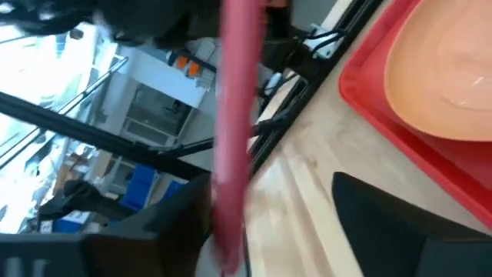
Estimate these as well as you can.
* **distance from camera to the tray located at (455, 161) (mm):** 246
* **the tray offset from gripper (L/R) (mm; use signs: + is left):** -198
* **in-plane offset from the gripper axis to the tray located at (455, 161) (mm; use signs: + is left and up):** -198, -51
